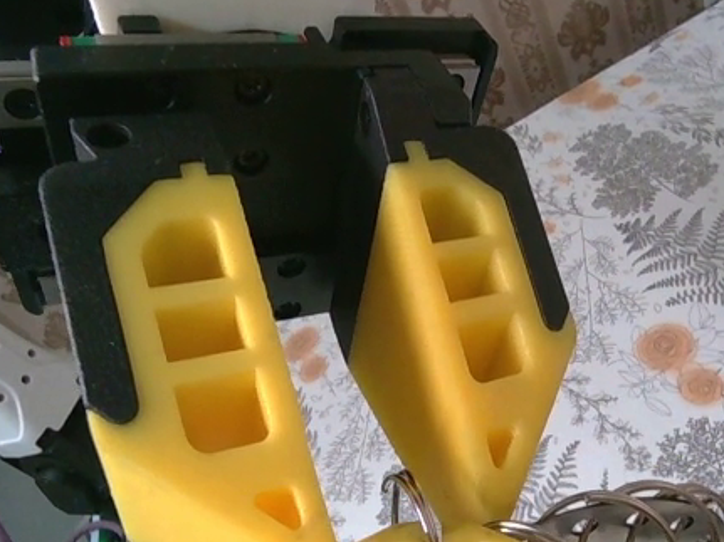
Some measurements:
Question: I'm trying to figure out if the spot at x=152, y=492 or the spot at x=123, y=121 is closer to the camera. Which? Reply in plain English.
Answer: Looks like the spot at x=152, y=492.

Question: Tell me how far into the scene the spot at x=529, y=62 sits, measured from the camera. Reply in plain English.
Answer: About 77 cm.

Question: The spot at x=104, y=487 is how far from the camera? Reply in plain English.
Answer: It's roughly 48 cm from the lens.

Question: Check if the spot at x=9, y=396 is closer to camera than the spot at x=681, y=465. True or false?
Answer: False.

